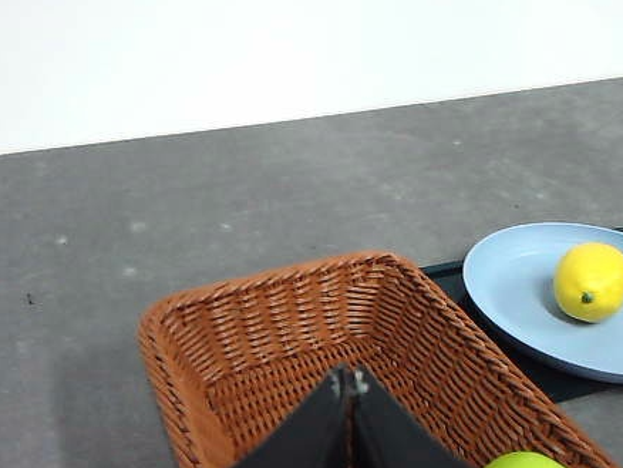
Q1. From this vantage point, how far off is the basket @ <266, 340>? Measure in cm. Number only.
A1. 45.0

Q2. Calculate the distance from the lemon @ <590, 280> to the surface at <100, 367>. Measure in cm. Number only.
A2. 36.0

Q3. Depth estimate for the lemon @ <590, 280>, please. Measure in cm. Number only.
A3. 47.0

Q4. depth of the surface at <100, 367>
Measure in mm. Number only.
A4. 459

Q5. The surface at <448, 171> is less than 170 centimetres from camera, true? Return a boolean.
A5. true

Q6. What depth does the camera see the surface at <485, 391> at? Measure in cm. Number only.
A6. 38.0

